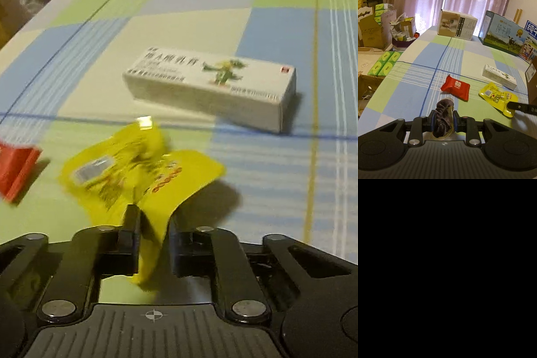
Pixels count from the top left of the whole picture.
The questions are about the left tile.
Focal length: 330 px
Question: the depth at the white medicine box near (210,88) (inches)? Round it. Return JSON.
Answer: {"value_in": 8}

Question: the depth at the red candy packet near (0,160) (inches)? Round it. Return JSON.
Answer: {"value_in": 9}

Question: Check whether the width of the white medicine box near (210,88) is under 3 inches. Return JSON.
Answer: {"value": true}

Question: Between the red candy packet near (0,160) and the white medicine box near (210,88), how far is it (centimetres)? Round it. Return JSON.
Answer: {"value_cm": 17}

